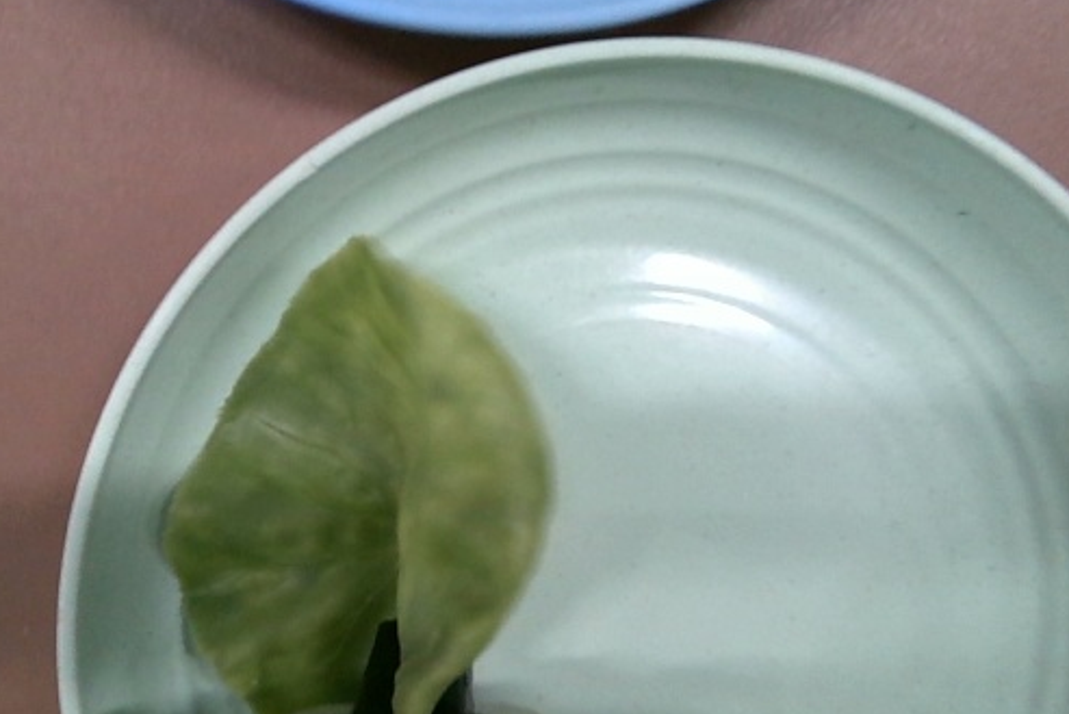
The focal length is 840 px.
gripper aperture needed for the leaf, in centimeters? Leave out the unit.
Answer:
5.9
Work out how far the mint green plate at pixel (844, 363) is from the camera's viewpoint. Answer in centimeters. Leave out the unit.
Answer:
15.1
